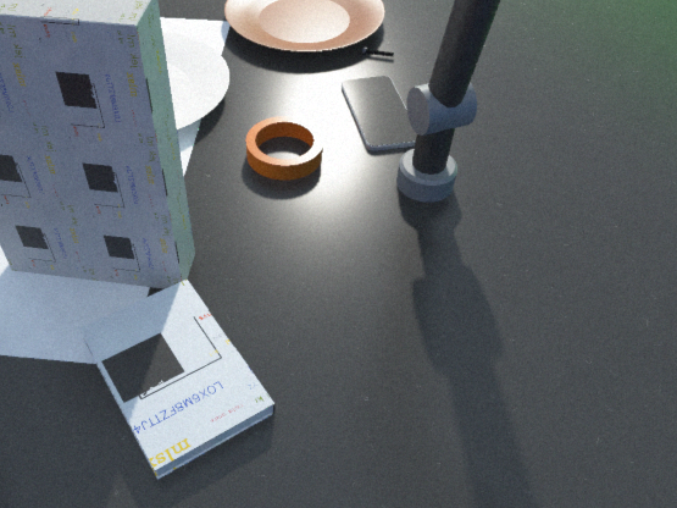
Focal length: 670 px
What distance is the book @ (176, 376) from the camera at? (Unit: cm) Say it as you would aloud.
sixty-two centimetres

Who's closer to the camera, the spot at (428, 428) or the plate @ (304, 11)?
the spot at (428, 428)

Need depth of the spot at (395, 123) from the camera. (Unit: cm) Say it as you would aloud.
ninety-two centimetres

